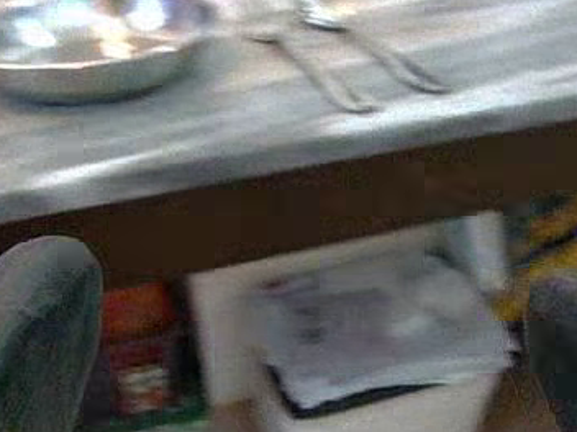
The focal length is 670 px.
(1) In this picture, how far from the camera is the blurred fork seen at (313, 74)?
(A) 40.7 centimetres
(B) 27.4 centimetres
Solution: (A) 40.7 centimetres
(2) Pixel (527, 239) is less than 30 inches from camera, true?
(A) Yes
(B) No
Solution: (B) No
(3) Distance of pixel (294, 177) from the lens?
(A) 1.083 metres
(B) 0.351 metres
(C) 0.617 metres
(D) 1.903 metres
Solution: (B) 0.351 metres
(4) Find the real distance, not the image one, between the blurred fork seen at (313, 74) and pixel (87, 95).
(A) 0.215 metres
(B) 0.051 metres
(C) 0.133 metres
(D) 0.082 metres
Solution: (C) 0.133 metres
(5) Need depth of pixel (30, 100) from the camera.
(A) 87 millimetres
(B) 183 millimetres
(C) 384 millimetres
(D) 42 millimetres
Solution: (C) 384 millimetres
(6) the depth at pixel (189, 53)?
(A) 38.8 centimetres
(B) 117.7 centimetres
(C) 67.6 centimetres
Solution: (A) 38.8 centimetres
